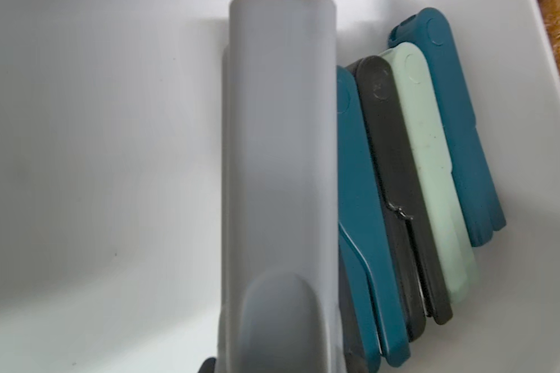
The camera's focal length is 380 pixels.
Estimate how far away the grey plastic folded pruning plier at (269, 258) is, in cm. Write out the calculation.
Physical span ≈ 2.1 cm
Edge pixels: (222, 259), (337, 257)
Span in the image = sqrt((337 - 222)^2 + (259 - 257)^2) = 115 px
Distance from the camera = focal length * physical span / span in the image = 380 * 2.1 / 115 = 6.9 cm
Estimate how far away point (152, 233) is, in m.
0.151
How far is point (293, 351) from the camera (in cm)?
6.8
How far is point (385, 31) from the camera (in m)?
0.237
